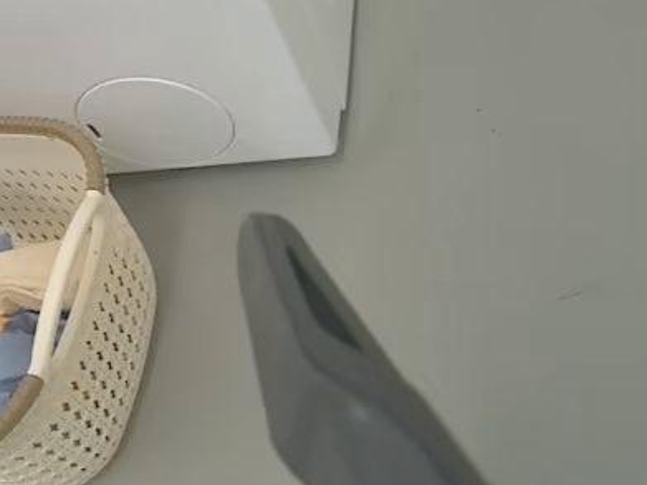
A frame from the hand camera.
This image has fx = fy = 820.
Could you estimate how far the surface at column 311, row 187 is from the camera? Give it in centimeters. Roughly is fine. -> ~55 cm.
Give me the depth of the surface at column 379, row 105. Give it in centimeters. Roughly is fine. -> ~57 cm.
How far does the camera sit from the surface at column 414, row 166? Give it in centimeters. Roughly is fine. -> ~54 cm.
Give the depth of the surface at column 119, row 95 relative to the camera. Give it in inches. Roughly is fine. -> ~19 in.
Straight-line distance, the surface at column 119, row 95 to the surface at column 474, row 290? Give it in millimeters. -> ~220 mm.
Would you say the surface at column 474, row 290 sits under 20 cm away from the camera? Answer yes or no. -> No.
